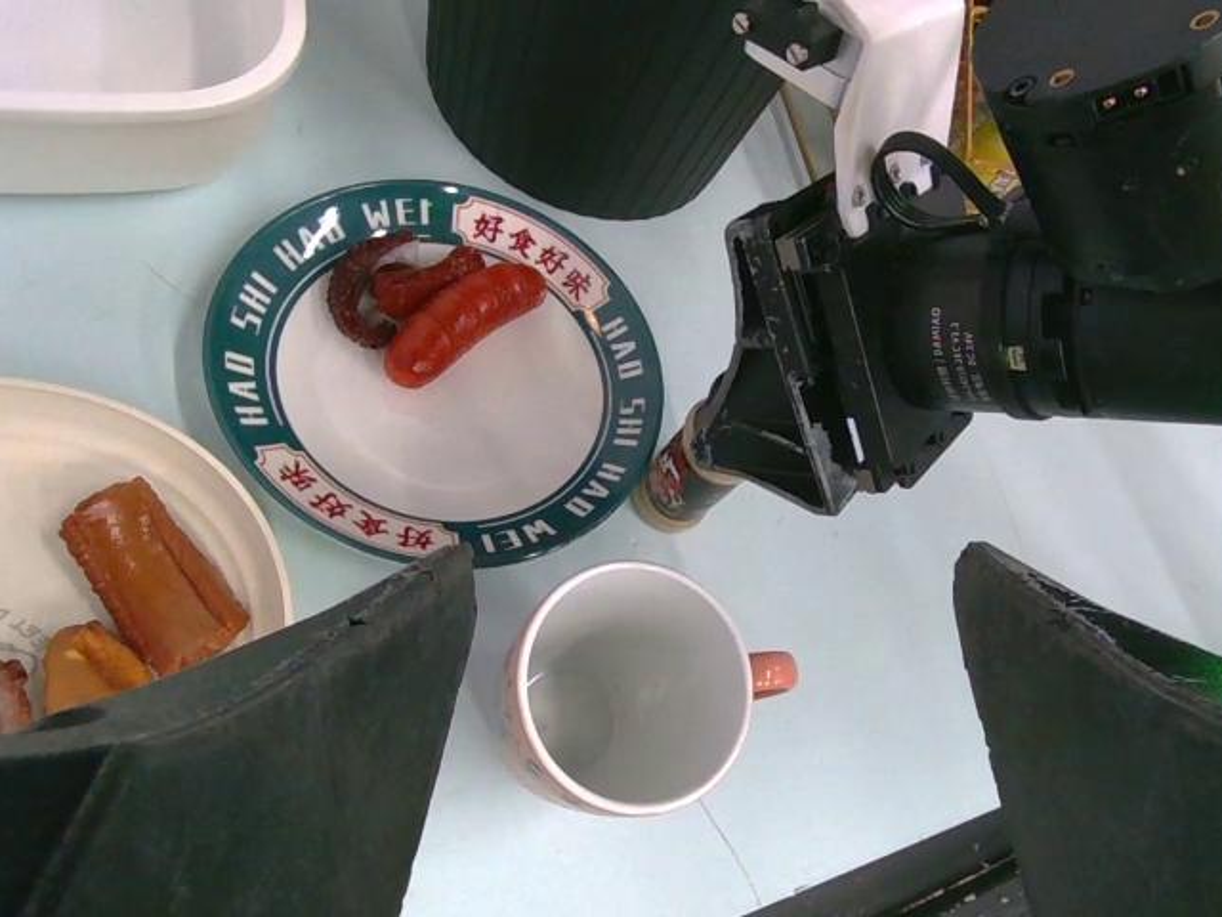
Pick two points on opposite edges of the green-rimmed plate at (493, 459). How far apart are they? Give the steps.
Physical size ≈ 19.9 cm
Opposite edges: (203, 355), (662, 389)
Size in pixels = √((662 − 203)² + (389 − 355)²) = 460 px
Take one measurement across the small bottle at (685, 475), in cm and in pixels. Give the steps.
Physical size ≈ 3.4 cm
Opposite edges: (662, 449), (712, 504)
Size in pixels = √((712 − 662)² + (504 − 449)²) = 74 px
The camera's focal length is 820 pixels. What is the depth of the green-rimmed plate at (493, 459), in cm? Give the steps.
Depth = focal length × physical size ÷ size in pixels = 820 × 19.9 ÷ 460 = 35.5 cm
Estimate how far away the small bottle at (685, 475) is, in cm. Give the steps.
Depth = focal length × physical size ÷ size in pixels = 820 × 3.4 ÷ 74 = 37.7 cm
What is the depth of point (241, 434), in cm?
32.3
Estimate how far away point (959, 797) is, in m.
0.422
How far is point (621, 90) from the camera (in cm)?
38.5
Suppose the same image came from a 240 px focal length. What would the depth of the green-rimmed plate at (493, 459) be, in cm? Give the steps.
Depth = focal length × physical size ÷ size in pixels = 240 × 19.9 ÷ 460 = 10.4 cm
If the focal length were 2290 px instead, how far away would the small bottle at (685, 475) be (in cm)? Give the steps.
Depth = focal length × physical size ÷ size in pixels = 2290 × 3.4 ÷ 74 = 105.2 cm
